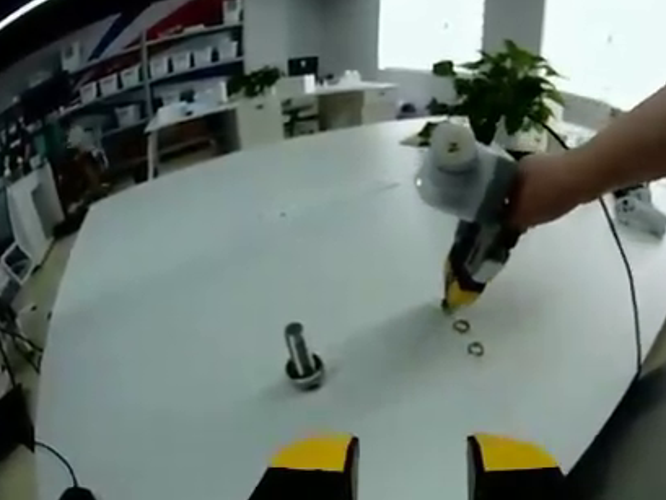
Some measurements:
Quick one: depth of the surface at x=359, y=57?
447 cm
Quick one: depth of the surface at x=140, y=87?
419 cm
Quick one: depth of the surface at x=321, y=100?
407 cm
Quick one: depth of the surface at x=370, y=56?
426 cm
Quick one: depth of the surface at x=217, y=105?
298 cm
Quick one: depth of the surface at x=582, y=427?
22 cm
